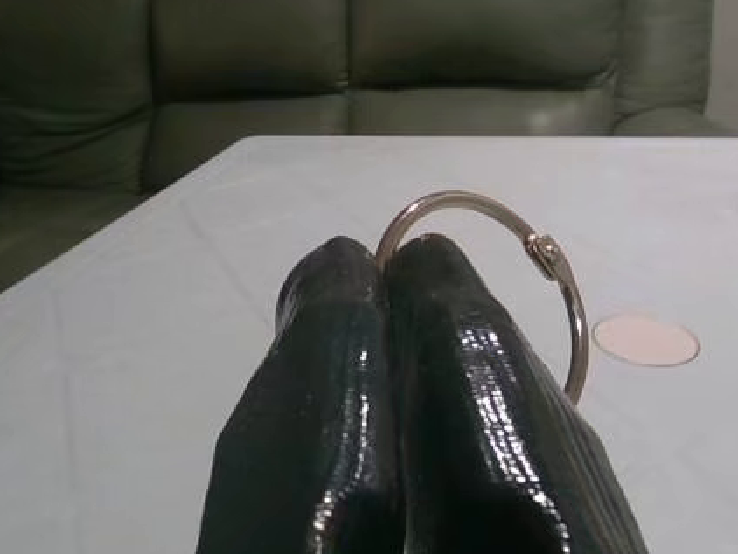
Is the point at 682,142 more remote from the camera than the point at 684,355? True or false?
True

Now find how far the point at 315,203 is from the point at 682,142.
About 456 mm

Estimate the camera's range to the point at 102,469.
About 284 mm

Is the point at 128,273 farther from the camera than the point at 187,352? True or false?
True

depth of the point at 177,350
About 368 mm

